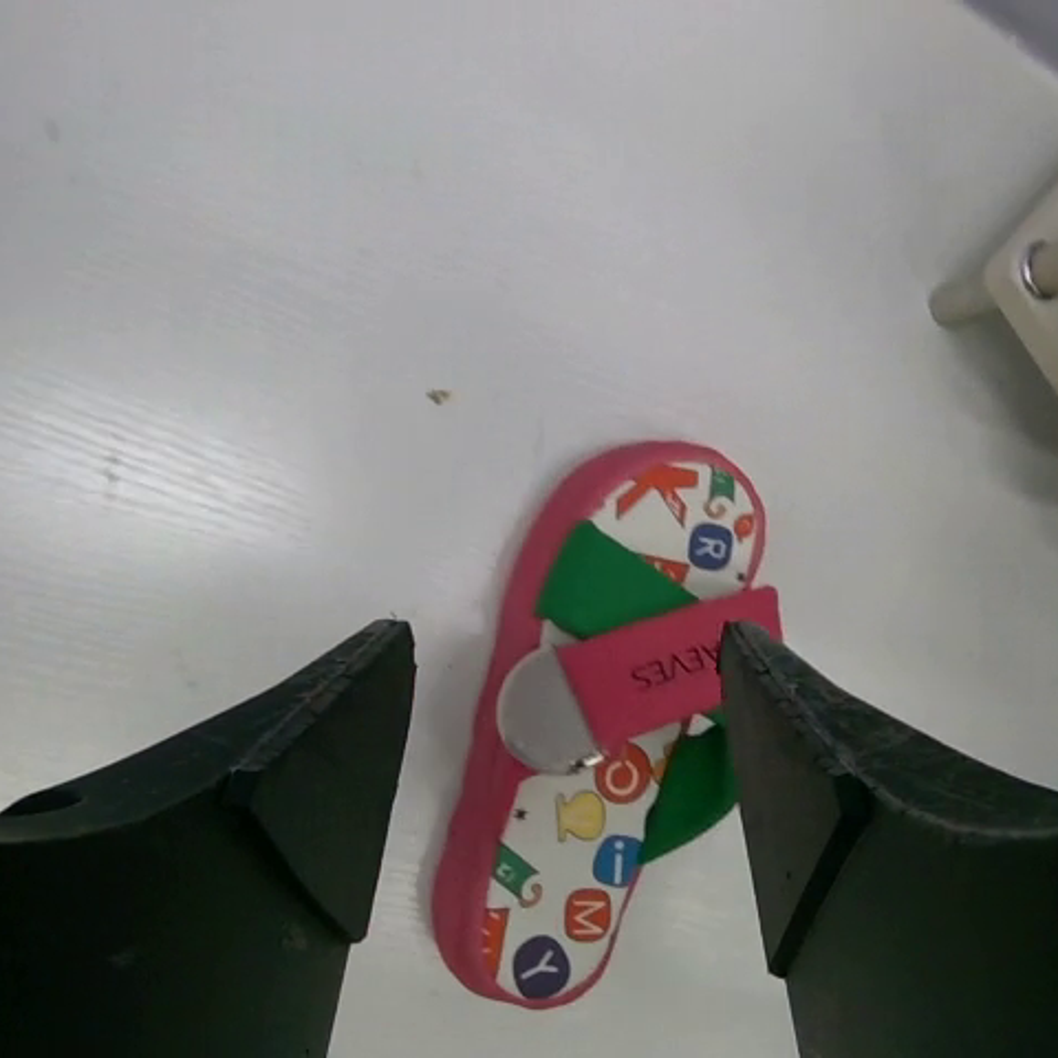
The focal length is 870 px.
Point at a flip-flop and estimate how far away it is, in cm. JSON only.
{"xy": [640, 556], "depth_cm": 36.3}
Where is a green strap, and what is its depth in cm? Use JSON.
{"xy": [600, 589], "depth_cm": 35.9}
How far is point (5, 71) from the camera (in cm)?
31.9
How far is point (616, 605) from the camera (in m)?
0.36
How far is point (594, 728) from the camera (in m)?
0.33
